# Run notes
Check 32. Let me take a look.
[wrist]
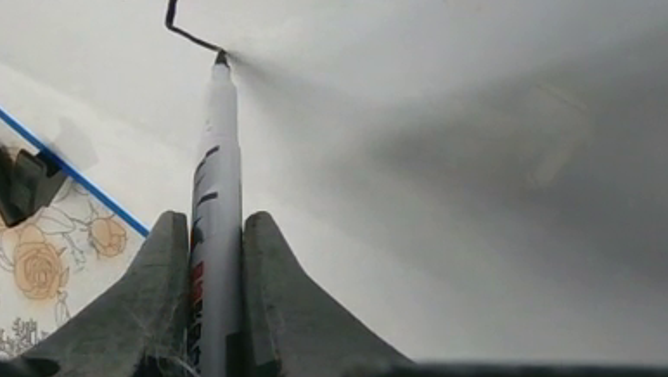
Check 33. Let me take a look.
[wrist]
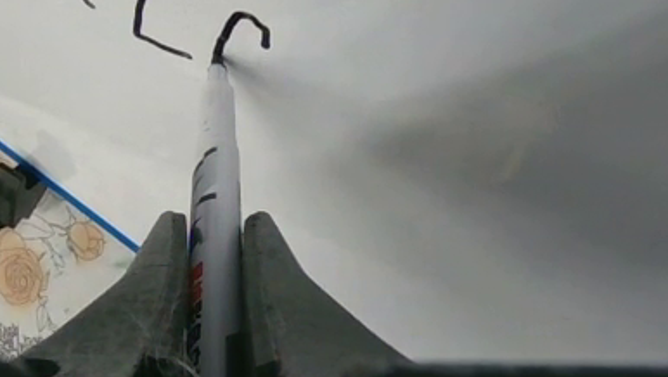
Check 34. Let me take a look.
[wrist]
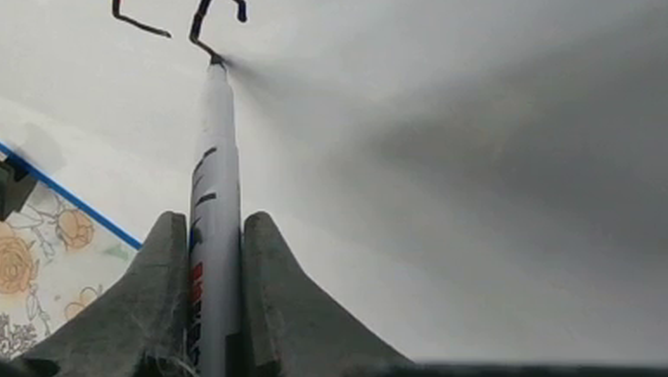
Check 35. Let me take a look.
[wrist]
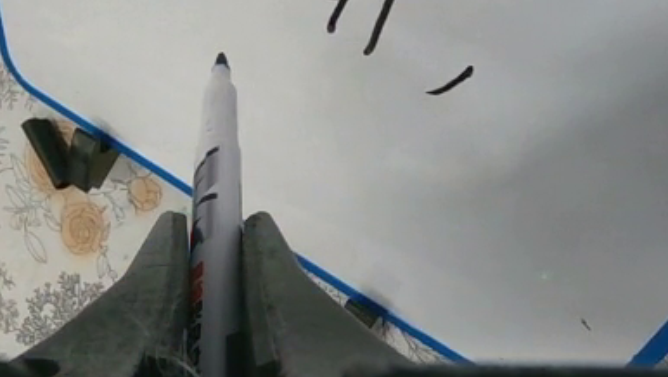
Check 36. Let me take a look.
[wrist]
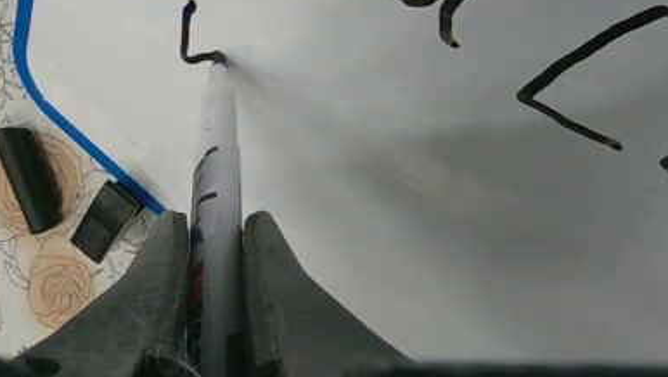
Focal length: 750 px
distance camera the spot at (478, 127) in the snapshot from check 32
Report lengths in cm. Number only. 16.3
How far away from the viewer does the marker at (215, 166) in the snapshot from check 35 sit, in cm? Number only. 15.0
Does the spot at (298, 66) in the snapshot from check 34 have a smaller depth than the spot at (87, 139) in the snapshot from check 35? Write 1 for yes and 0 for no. 1
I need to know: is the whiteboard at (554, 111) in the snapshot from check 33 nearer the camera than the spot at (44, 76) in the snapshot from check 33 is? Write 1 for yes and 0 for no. 1
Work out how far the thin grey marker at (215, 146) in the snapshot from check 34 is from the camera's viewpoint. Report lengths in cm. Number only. 15.5
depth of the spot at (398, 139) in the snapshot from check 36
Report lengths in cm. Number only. 17.5
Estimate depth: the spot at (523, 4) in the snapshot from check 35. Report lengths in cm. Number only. 19.1
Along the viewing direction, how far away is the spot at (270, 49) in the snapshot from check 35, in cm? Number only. 25.0
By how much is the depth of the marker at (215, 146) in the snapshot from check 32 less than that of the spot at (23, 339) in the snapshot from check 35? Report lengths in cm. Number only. 21.9
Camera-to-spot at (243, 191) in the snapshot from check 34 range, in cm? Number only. 22.2
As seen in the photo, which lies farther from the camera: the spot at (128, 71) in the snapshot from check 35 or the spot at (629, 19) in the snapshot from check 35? spot at (128, 71) in the snapshot from check 35
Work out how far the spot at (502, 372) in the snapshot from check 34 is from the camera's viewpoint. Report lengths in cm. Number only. 3.6
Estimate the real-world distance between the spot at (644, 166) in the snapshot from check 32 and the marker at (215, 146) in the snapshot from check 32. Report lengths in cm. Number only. 8.3
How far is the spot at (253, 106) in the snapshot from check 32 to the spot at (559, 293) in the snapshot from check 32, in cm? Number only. 8.8
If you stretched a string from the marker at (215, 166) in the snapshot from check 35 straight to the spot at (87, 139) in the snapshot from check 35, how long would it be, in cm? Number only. 21.5
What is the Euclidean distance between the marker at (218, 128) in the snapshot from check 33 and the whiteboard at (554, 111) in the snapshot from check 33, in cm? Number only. 6.8
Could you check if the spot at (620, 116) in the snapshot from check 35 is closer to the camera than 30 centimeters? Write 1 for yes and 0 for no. 1
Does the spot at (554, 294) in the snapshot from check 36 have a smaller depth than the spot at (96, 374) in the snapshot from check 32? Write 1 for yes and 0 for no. 0
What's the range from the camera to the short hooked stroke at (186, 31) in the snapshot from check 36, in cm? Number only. 18.9
